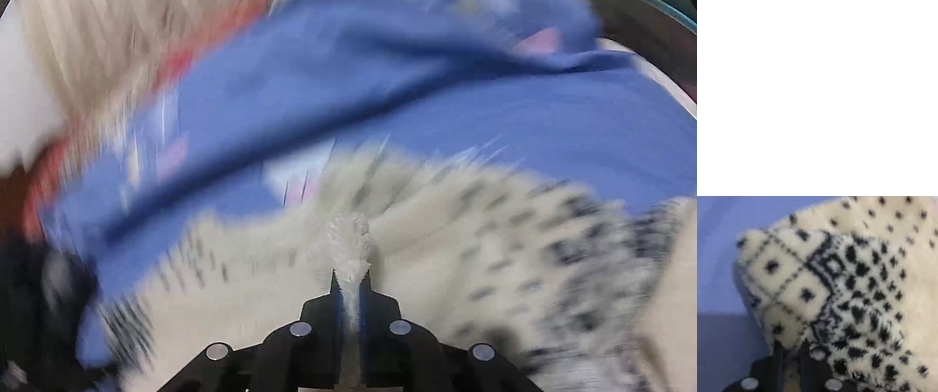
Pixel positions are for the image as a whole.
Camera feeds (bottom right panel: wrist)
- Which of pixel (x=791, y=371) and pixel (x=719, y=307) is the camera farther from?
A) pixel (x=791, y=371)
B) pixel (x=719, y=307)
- B
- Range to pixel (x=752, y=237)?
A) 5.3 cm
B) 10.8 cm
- B
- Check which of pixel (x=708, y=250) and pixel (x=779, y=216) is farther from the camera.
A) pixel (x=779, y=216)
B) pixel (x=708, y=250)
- A
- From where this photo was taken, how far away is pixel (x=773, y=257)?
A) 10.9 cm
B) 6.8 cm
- A
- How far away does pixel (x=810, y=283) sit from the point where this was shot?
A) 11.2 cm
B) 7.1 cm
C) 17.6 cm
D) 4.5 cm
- A
